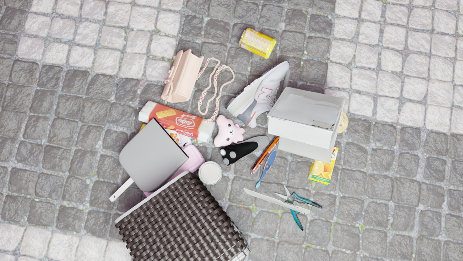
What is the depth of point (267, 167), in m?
1.014
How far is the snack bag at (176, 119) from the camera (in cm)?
101.2
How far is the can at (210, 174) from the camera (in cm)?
96.5
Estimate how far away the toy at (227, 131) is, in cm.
102.1
